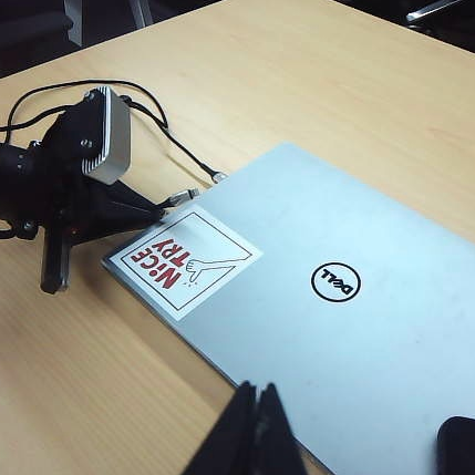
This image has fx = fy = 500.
After a quarter turn clockwise of the image, which of the phone or the round logo lies closer to the right edge? Return JSON. Answer: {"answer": "the round logo"}
Fill the blank with left or right so the sentence is incorrect for the camera view: 'The gripper is not to the ___ of the phone.'
Return JSON. Answer: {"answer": "left"}
With pixel x growing to the right, is the x of the phone minus the x of the round logo negative or positive? Return JSON. Answer: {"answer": "positive"}
Want the round logo farther from the image centre? Push it from which side, left or right? Return JSON. Answer: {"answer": "left"}
